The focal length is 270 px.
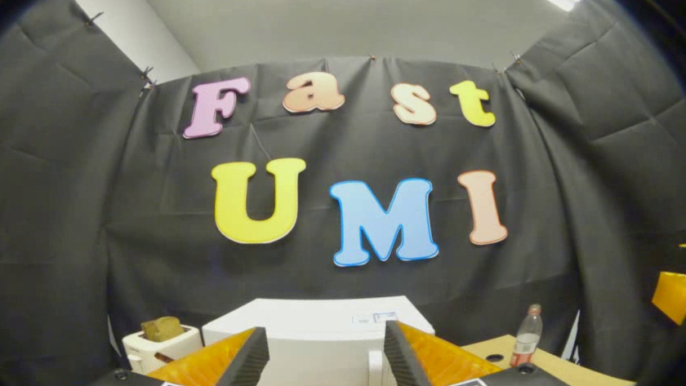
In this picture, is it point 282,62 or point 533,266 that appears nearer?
point 533,266

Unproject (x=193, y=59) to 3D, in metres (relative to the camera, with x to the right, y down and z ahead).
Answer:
(-1.589, -1.735, 2.185)

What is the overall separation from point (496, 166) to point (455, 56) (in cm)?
185.4

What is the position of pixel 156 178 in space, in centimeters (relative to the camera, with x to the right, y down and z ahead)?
(-74.1, -8.3, 85.1)

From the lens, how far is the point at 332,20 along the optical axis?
6.295 ft

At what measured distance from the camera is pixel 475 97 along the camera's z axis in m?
1.104

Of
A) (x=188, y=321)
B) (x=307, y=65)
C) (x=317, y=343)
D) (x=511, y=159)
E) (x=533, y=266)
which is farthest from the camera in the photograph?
(x=307, y=65)

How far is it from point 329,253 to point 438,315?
455 mm

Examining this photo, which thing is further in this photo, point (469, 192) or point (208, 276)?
point (469, 192)

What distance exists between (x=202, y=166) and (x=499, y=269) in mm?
1216

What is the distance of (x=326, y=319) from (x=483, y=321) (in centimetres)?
65.3

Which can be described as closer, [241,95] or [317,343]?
[317,343]

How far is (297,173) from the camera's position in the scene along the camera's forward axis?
2.981 ft

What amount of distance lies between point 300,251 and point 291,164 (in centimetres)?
35.2

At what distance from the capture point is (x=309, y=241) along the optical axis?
0.843m

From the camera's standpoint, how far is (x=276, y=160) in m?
0.932

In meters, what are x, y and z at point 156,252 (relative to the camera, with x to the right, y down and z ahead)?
(-0.677, 0.236, 0.750)

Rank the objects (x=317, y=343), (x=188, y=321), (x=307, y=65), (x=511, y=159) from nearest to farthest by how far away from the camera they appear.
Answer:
(x=317, y=343) < (x=188, y=321) < (x=511, y=159) < (x=307, y=65)

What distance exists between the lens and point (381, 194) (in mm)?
915

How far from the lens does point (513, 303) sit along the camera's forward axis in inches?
29.65

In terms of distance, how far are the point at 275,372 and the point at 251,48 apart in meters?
2.885

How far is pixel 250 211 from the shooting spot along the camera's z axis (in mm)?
866

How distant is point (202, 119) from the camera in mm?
996
